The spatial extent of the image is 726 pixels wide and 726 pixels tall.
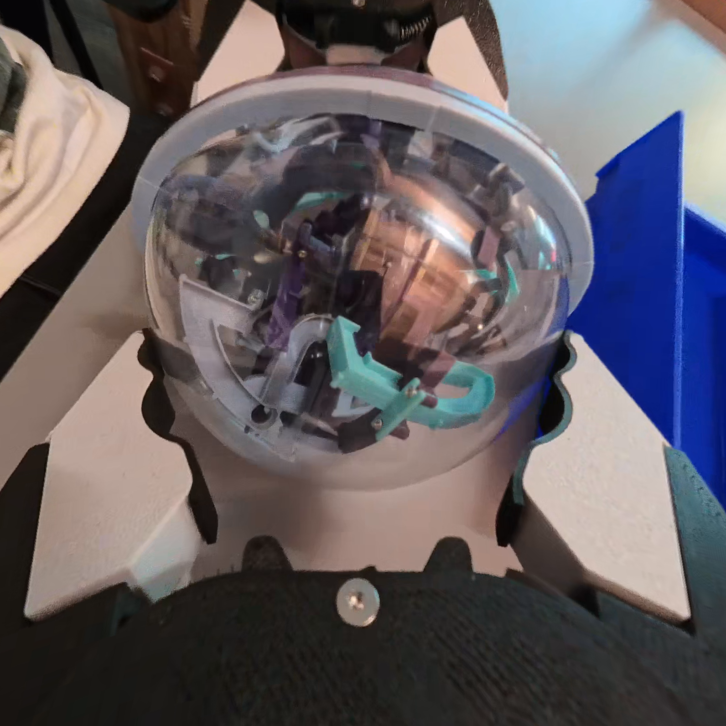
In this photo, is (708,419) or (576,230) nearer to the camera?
(576,230)

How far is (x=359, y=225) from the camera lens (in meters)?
0.094

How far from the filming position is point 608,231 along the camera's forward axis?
283mm

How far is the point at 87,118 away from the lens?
0.957 feet

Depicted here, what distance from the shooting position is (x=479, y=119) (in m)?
0.083

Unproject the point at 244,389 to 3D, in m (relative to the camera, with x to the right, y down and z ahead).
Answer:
(-0.036, 0.007, 0.108)

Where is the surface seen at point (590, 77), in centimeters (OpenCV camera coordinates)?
(25.8, -32.9, 41.0)

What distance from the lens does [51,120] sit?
261 millimetres

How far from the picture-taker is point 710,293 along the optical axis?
380mm

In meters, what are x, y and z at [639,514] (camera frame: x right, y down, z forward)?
(0.048, 0.026, 0.067)

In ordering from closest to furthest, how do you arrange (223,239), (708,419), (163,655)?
(163,655), (223,239), (708,419)

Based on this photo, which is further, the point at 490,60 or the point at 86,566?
the point at 490,60

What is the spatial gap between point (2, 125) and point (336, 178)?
32.6 centimetres

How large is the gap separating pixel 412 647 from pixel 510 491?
3.5cm

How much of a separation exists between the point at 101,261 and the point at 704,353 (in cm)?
50.0

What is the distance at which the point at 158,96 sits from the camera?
0.900 m

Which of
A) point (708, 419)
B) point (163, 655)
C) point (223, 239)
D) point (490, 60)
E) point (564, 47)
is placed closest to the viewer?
point (163, 655)

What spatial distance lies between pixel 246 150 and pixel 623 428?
113 millimetres

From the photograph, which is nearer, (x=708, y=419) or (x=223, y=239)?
(x=223, y=239)

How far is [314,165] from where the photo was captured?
91mm

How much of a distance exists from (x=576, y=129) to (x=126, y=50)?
102.4cm

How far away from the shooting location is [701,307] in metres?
0.371
